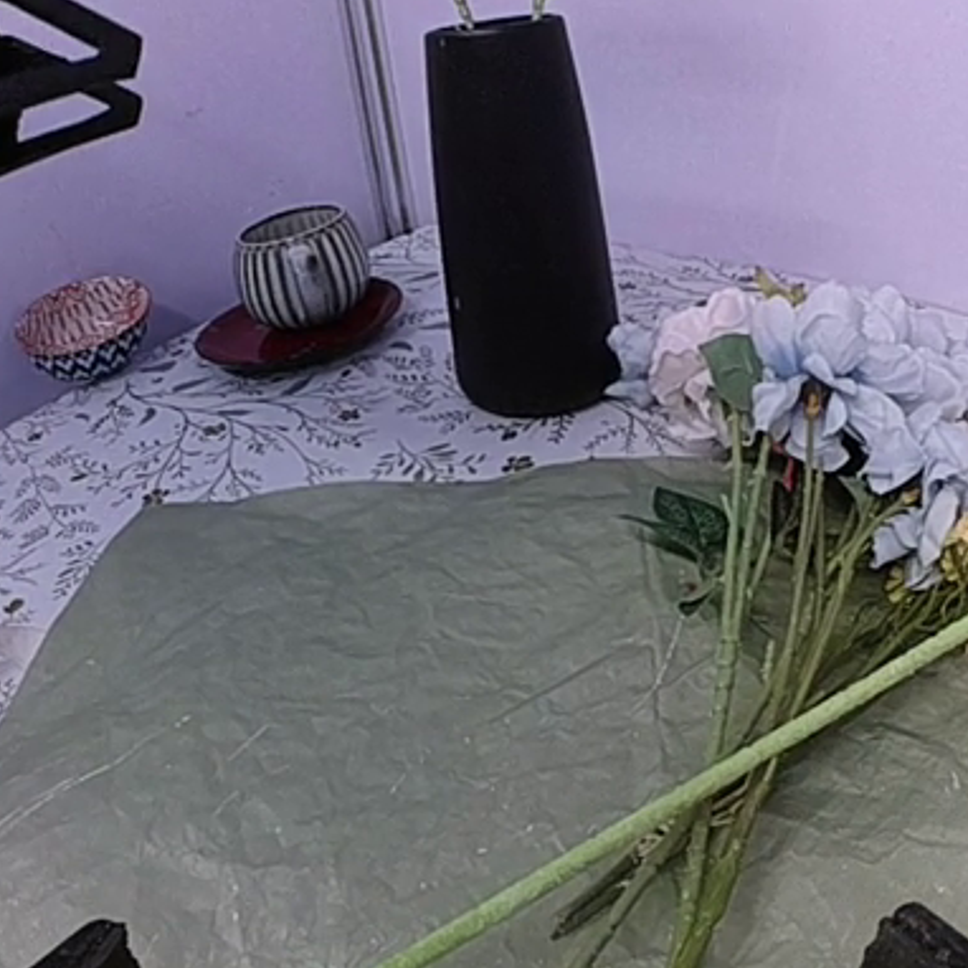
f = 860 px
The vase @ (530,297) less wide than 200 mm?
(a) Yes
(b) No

(a)

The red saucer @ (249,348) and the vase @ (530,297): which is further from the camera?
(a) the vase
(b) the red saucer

(b)

